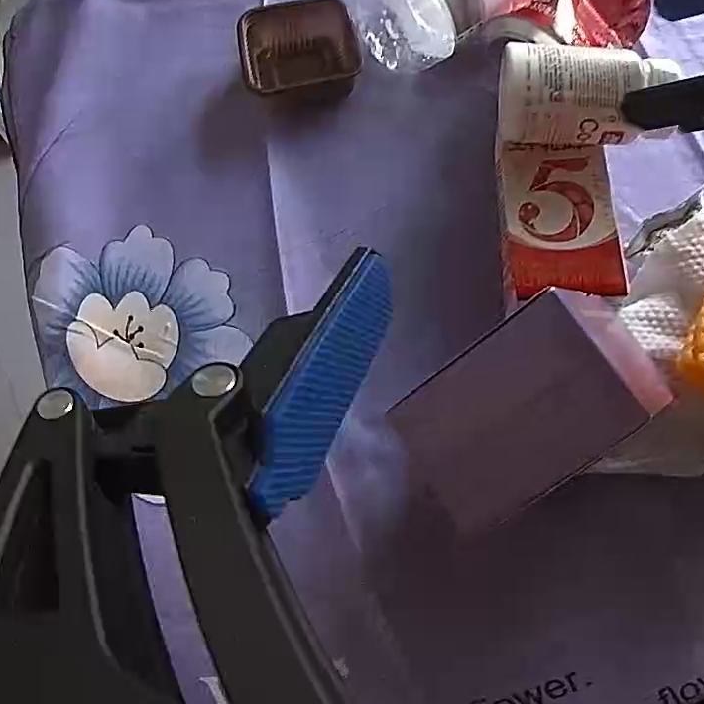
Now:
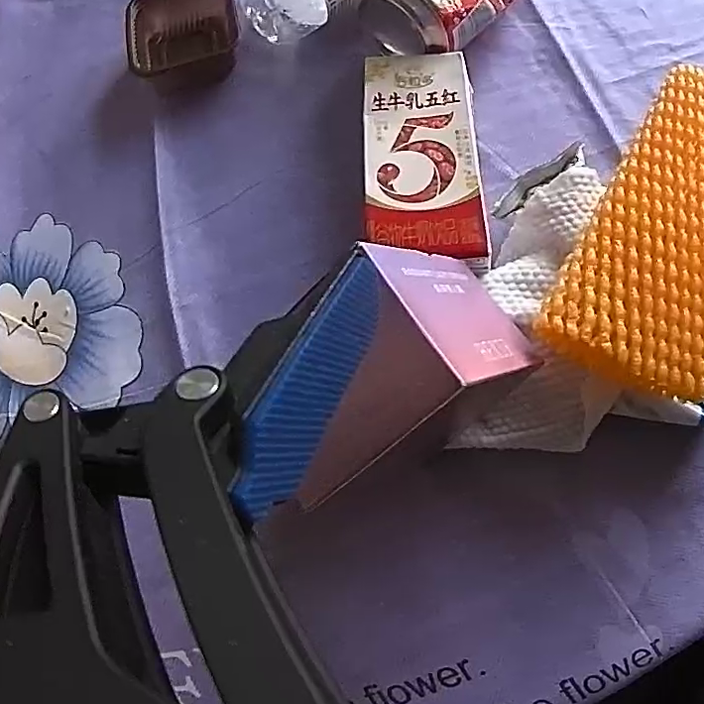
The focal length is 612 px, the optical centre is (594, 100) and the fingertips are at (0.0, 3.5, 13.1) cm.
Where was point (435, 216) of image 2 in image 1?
[577, 256]
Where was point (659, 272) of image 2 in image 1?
out of view
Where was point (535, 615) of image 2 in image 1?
[639, 630]
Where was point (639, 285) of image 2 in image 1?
out of view
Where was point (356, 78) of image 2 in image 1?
[486, 114]
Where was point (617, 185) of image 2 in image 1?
out of view
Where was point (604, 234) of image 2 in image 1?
out of view
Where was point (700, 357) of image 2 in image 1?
out of view
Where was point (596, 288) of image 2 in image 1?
out of view
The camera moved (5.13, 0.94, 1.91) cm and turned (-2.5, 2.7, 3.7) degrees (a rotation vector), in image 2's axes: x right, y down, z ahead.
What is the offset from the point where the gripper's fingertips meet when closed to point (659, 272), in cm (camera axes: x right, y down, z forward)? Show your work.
In image 1: out of view, so can't triangulate
Depth by eye ≈ 22.6 cm
Right of the camera ≈ 2.5 cm
Down from the camera ≈ 6.5 cm
From the fingertips = (right, down, depth) - fingertips = (2.5, 6.5, 22.6) - (0.0, 3.5, 13.1) = (2.5, 3.0, 9.5) cm
Would the fingertips close on that exact spot? no
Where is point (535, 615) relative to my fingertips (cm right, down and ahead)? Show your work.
In image 1: (639, 630)
Lens distortion: too large to triangulate
Depth by eye ≈ 18.5 cm
Right of the camera ≈ -2.4 cm
Down from the camera ≈ 21.3 cm
From the fingertips = (right, down, depth) - fingertips = (-2.4, 21.3, 18.5) - (0.0, 3.5, 13.1) = (-2.4, 17.8, 5.4) cm
Would the fingertips close on that exact spot? no
